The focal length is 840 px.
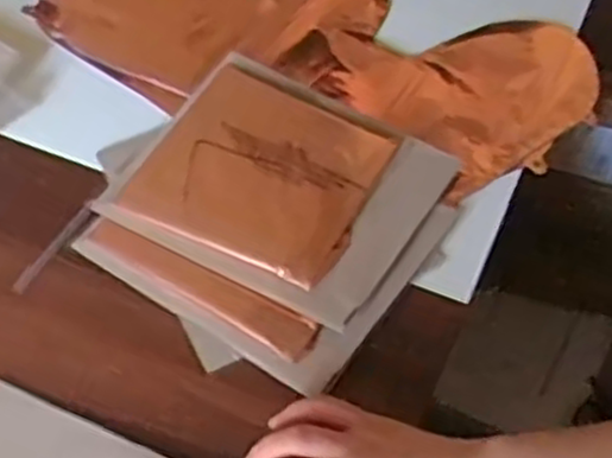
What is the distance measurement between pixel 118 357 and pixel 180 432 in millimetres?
65

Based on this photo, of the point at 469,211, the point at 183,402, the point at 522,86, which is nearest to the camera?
the point at 183,402

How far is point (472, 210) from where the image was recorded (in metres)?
0.58

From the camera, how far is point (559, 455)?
0.44m

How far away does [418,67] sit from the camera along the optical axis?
64.9cm

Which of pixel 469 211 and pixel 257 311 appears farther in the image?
pixel 469 211

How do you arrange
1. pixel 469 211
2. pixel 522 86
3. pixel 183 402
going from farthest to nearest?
1. pixel 522 86
2. pixel 469 211
3. pixel 183 402

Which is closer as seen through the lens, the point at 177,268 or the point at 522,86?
the point at 177,268

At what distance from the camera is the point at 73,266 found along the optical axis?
551mm

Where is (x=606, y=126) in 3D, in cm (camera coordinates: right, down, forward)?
(27.4, -9.4, 76.0)

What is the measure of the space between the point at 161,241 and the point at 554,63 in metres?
0.34

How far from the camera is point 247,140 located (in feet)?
1.94

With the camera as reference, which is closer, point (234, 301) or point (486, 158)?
point (234, 301)

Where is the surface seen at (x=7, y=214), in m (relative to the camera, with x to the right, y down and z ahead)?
(-0.201, -0.010, 0.581)

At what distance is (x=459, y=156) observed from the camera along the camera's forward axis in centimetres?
60.6

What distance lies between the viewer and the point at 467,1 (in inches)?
32.04

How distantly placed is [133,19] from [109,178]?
0.569 ft

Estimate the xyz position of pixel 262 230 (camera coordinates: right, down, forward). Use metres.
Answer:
(-0.029, 0.001, 0.553)

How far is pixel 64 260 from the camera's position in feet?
1.82

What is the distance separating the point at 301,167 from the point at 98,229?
0.459 ft

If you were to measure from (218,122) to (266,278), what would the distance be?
5.30 inches

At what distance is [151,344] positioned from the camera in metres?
0.52

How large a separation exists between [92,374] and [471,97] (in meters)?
0.34
